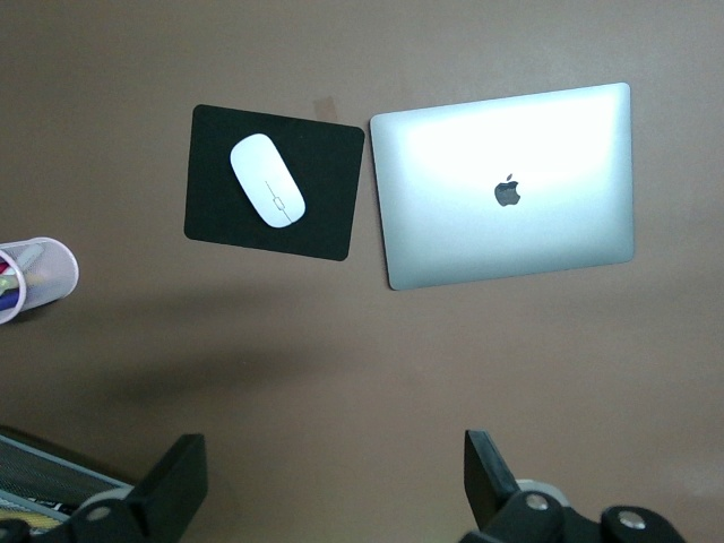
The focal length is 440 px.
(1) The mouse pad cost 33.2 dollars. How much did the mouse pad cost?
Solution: 33.2 dollars
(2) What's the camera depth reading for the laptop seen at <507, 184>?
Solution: 522 millimeters.
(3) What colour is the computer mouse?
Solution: White
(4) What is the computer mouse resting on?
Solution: The mouse is resting on a mouse pad.
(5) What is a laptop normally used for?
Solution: It is used for computing tasks such as writing, browsing the web and running programs.
